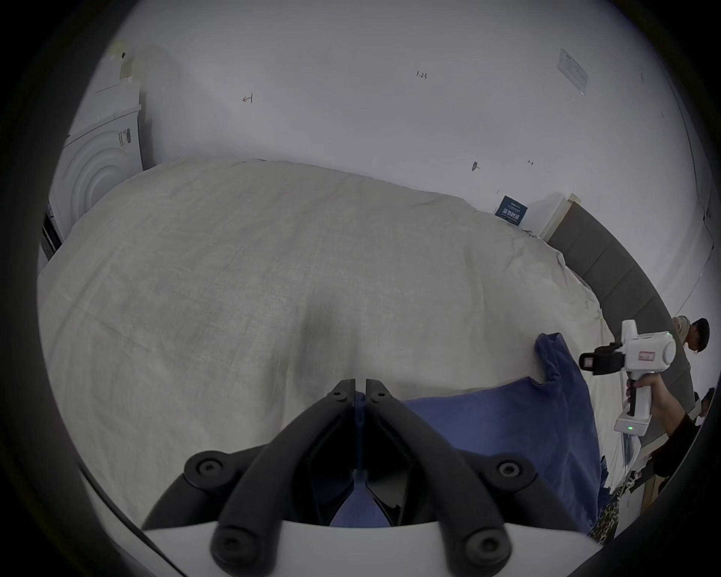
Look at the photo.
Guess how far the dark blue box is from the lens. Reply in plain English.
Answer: The dark blue box sits about 855 mm away.
